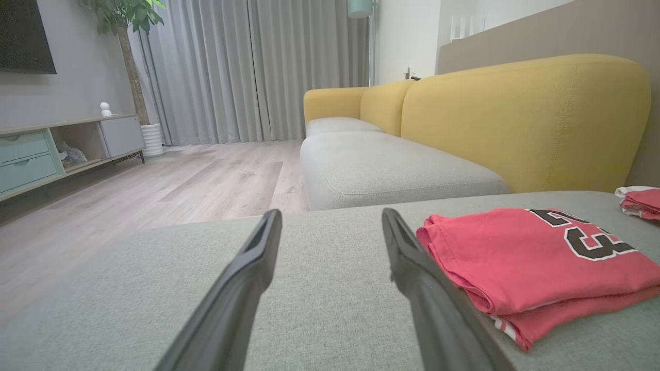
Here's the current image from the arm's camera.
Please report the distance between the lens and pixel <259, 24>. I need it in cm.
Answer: 316.4 centimetres
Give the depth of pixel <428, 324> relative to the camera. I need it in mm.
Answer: 65 millimetres
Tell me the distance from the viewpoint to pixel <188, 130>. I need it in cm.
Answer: 350.5 centimetres
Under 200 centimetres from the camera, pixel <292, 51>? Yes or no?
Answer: no
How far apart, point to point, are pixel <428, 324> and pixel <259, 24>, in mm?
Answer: 3932 millimetres
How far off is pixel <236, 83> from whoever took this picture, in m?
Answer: 3.374 metres
